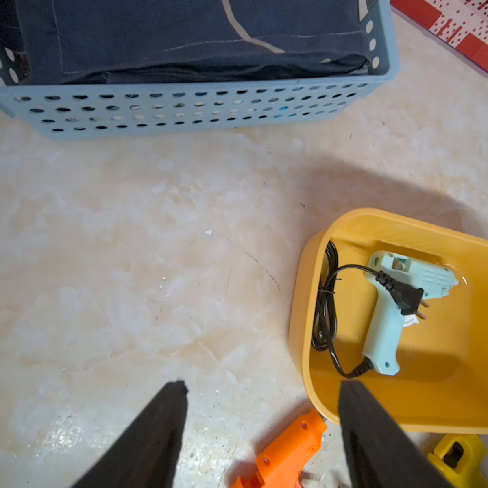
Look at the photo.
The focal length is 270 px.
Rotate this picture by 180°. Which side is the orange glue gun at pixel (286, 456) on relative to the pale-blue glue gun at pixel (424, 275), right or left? right
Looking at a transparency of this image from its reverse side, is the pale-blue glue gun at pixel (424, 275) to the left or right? left
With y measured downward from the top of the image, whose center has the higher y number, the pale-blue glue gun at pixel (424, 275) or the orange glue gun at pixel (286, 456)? the orange glue gun
